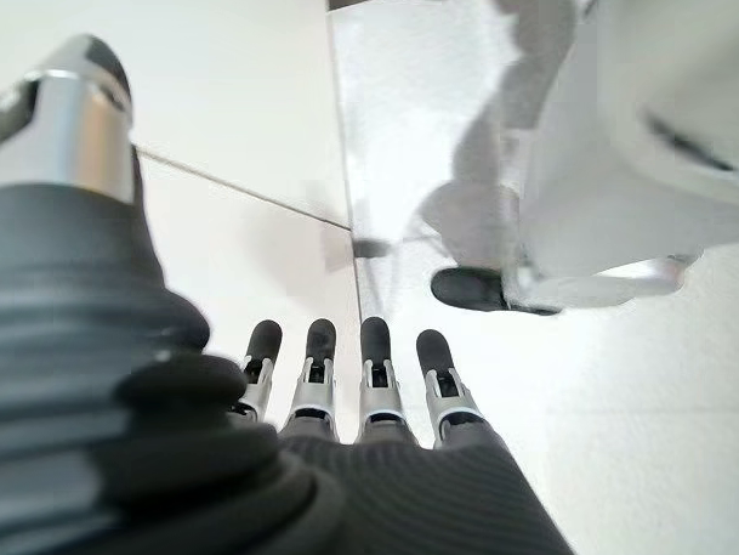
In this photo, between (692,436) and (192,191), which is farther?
(692,436)

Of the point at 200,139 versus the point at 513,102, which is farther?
the point at 513,102

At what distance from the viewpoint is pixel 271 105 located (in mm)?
359

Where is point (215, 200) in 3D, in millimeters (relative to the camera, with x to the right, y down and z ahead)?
(-106, -53, 254)

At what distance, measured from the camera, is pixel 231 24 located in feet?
0.964

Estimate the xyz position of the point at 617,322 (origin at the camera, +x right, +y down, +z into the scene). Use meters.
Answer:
(0.353, 0.062, 0.600)

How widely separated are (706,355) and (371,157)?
0.550 metres

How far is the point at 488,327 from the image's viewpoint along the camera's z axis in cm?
61.5

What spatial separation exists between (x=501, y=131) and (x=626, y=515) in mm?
577

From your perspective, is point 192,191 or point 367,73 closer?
point 192,191

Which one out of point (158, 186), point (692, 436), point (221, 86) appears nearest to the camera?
point (158, 186)

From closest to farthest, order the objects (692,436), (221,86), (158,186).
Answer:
(158,186)
(221,86)
(692,436)

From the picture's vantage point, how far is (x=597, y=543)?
60.1cm

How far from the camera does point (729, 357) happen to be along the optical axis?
587 millimetres

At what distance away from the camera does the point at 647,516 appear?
600mm

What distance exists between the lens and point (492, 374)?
0.615 metres

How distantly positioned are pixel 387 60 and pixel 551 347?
516 mm

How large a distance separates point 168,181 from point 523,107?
561 millimetres

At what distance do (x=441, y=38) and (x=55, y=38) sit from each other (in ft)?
1.942

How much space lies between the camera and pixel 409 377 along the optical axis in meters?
0.626

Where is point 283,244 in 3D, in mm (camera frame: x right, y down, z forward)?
(-84, -32, 363)

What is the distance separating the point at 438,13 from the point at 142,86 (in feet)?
1.868

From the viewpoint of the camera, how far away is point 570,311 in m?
0.604
